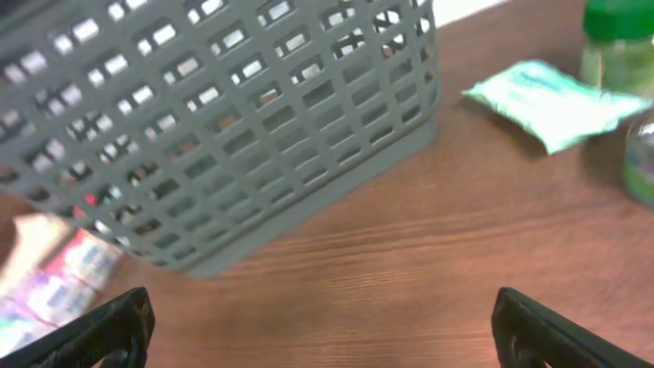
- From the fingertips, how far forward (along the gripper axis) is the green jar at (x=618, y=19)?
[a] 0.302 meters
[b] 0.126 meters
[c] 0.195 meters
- c
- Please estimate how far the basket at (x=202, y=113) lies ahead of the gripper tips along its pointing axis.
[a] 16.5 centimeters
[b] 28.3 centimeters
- a
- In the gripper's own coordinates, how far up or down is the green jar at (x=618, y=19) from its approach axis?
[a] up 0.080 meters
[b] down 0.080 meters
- a
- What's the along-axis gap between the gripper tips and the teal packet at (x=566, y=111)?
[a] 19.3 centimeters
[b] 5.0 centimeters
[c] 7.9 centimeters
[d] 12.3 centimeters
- a
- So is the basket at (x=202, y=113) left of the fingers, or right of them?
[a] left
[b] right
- a
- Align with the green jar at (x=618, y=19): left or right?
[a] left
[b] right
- b
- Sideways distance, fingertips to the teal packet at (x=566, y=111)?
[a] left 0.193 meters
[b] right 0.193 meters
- b
